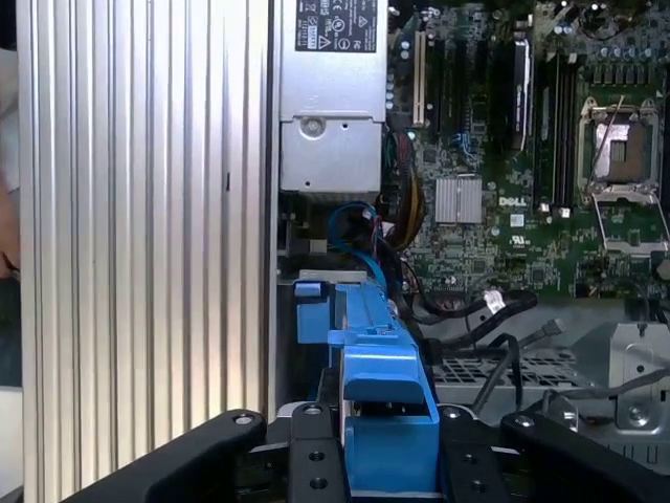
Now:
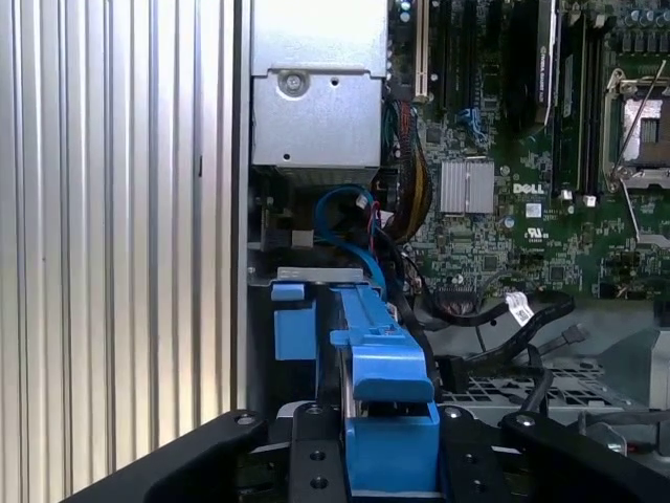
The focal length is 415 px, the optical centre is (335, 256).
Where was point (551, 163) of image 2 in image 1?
[532, 180]
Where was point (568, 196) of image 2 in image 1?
[546, 208]
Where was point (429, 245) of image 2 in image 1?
[426, 250]
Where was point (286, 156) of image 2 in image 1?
[307, 183]
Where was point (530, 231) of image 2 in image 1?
[514, 238]
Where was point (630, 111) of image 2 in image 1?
[601, 134]
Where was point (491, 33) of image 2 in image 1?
[479, 67]
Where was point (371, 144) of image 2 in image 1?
[373, 173]
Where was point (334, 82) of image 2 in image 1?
[344, 125]
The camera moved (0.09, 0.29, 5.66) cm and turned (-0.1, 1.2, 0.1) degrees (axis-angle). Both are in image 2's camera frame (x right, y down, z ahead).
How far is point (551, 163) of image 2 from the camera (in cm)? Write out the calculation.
Match in image 1: (532, 180)
Lens distortion: small
Without the rotation = (532, 180) rotated by (0.1, -1.2, -0.1) degrees = (521, 180)
Shift in x = 521 - 551 = -30 px
Pixels from centre = 521 - 335 = 186 px
Depth = (focal length * move right - pixels from centre * move ahead) / shift = (415 * 0.09 - 186 * 5.66) / (-30) = (37.35 - 1052.76) / (-30) = -1015.41 / (-30) = 33.8 cm
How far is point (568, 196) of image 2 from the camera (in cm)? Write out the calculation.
Match in image 1: (546, 208)
Lens distortion: small
Without the rotation = (546, 208) rotated by (0.1, -1.2, -0.1) degrees = (535, 207)
Shift in x = 535 - 568 = -33 px
Pixels from centre = 535 - 335 = 200 px
Depth = (focal length * move right - pixels from centre * move ahead) / shift = (415 * 0.09 - 200 * 5.66) / (-33) = (37.35 - 1132) / (-33) = -1094.65 / (-33) = 33.2 cm
